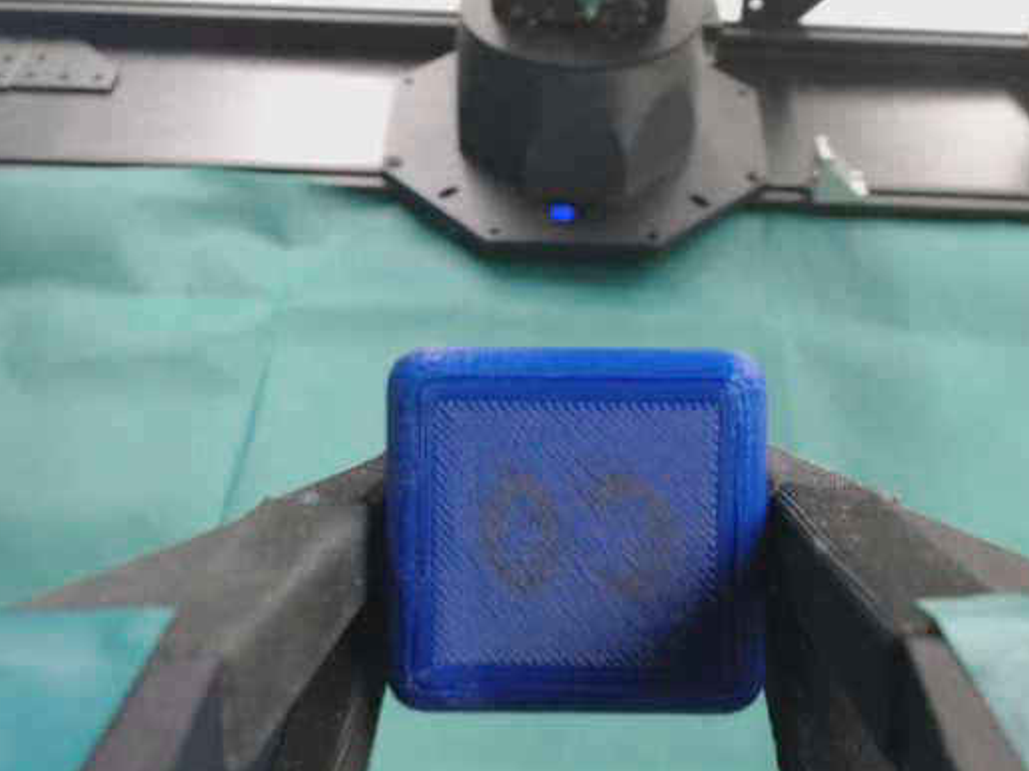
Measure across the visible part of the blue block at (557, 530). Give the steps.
Physical size ≈ 3.8 cm
Edge pixels: (389, 530), (762, 530)
Apparent size = 762 − 389 = 373 px
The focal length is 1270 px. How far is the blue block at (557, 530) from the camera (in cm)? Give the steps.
Distance = focal length × physical size ÷ apparent size = 1270 × 3.8 ÷ 373 = 12.9 cm
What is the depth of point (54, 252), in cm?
61.8
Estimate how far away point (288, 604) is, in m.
0.111
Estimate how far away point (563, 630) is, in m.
0.126
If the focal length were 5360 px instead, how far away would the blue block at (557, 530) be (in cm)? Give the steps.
Distance = focal length × physical size ÷ apparent size = 5360 × 3.8 ÷ 373 = 54.6 cm
